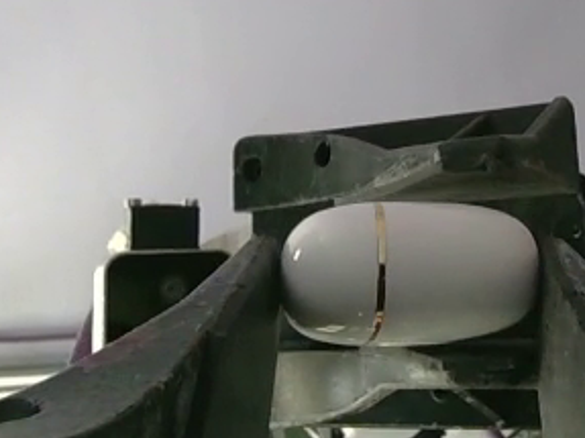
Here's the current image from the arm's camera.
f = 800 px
which is deeper point (137, 420) or point (396, 163)
Point (396, 163)
Distance from point (7, 208) to point (396, 41), in cm?
39.7cm
I'm trying to tell which is farther from the camera, point (396, 41) or point (7, 208).
Point (7, 208)
Distance to point (11, 259) exceeds distance to point (392, 290) by how much, in cm?
69.3cm
How far is point (19, 408) away from point (392, 290), in cm?
6.9cm
Guess how far point (19, 408) is from the lens. Measure in cm.
8.0cm
